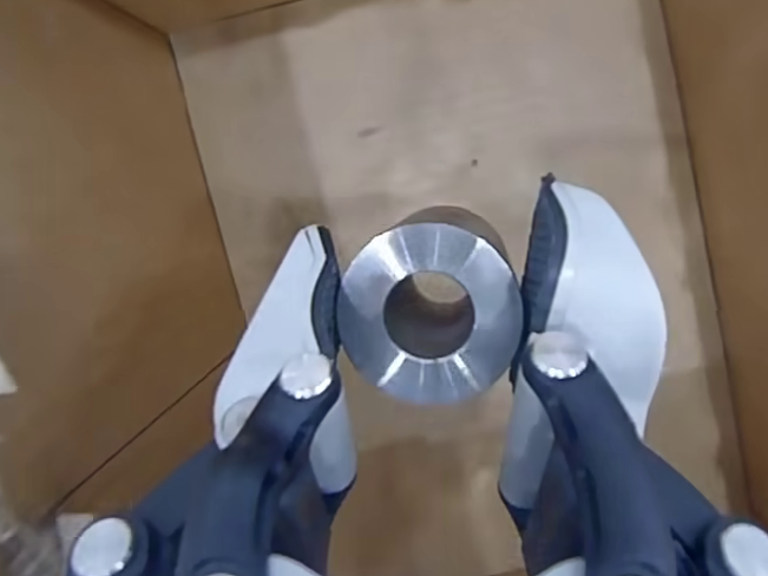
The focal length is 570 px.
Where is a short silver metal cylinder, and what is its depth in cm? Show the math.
Location: (457, 351)
Opposite edges: (344, 350), (514, 273)
Apparent size = sqrt((514 - 344)^2 + (350 - 273)^2) = 187 px
Real size: about 3.6 cm
Depth = focal length * real size / apparent size = 570 * 3.6 / 187 = 11.0 cm
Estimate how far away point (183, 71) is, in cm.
24.6
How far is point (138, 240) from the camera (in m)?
0.186
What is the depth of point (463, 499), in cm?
26.9
